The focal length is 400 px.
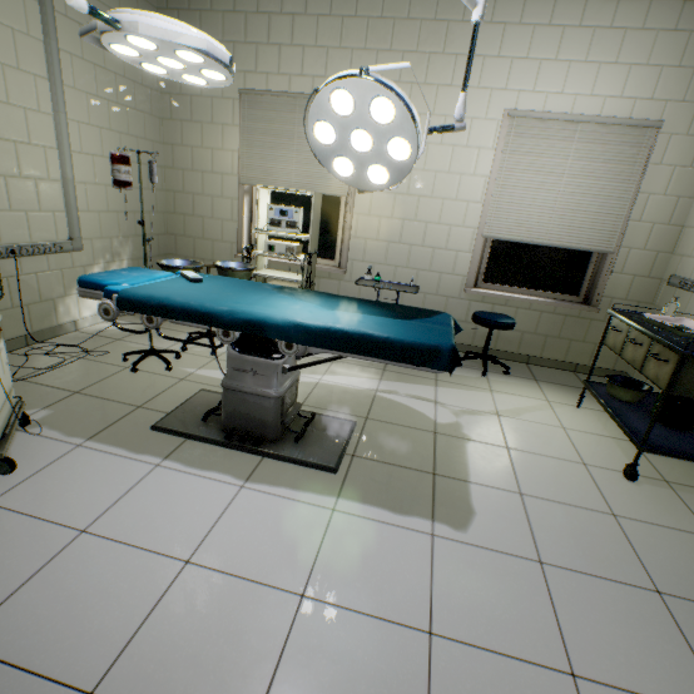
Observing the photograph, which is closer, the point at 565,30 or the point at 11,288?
the point at 11,288

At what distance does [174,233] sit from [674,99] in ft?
17.2

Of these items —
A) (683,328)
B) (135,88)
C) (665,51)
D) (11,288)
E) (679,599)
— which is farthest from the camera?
(135,88)

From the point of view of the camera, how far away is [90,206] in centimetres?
386

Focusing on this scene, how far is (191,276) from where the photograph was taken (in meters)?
2.50

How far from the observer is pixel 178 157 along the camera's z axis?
4.69m

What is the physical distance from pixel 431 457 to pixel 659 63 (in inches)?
155

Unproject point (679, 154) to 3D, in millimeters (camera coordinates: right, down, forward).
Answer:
(3007, -1731, 3707)

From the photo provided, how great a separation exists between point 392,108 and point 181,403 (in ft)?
7.22

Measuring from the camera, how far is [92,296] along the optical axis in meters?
2.32

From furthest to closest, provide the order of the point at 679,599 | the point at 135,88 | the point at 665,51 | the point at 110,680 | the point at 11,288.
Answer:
1. the point at 135,88
2. the point at 665,51
3. the point at 11,288
4. the point at 679,599
5. the point at 110,680

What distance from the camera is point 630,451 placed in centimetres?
293

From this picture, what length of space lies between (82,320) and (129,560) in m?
3.12

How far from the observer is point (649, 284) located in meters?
4.06

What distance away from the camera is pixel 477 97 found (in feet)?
12.8

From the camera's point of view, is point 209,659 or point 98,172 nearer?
point 209,659

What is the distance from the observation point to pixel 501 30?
12.2 feet

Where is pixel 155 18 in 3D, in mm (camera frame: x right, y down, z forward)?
(-824, -1413, 1770)

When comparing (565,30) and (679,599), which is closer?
(679,599)

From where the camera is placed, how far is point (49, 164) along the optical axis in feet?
11.1

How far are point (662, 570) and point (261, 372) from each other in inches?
88.0

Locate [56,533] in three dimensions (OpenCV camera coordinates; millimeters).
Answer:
(-1245, 801, 1686)

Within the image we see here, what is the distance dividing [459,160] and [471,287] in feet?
4.20
